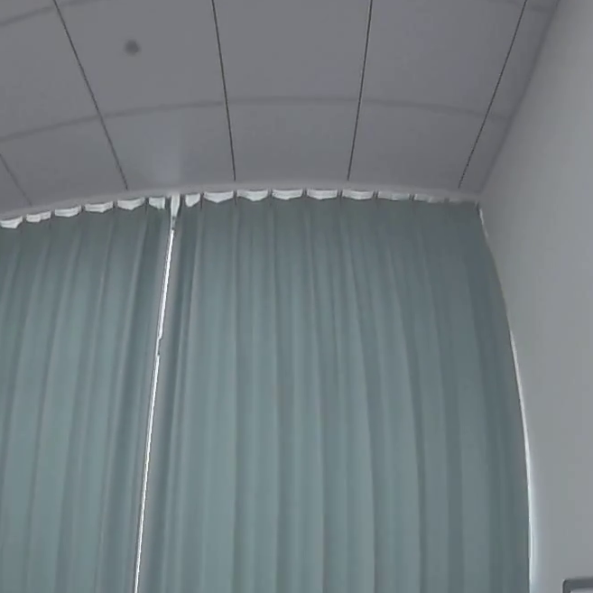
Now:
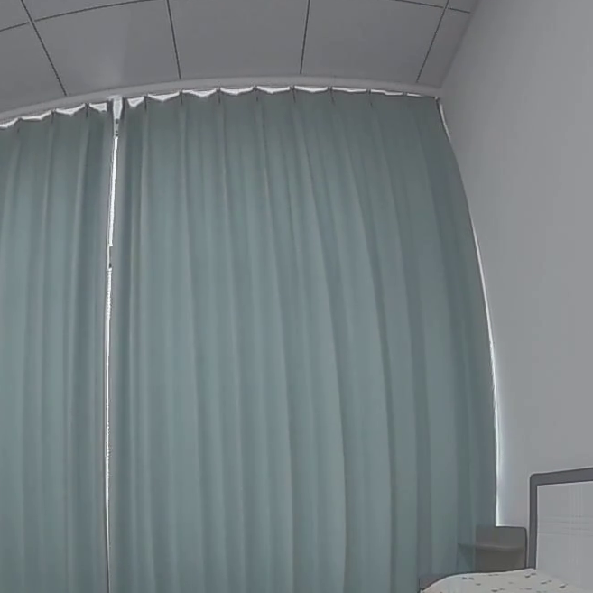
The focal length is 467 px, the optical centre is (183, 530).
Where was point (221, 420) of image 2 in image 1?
[256, 513]
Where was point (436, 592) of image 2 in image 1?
out of view
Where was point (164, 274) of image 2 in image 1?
[210, 368]
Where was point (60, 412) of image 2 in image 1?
[100, 494]
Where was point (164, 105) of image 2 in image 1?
[219, 205]
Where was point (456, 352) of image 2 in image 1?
[491, 455]
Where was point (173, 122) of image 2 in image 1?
[226, 222]
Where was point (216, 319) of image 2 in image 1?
[257, 414]
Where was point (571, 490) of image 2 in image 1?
out of view
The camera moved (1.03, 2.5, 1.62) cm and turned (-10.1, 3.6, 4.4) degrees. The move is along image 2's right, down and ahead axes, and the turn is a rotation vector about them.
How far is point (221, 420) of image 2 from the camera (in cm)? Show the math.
In image 1: (256, 513)
Lens distortion: small
Corrected for the turn = (256, 513) rotated by (10.1, -3.6, -4.4) degrees = (223, 425)
Disparity in y = 425 - 420 = 5 px, too small to triangulate
Depth by eye ≈ 190.6 cm
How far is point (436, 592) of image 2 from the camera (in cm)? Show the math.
In image 1: out of view, so can't triangulate
Depth by eye ≈ 146.9 cm
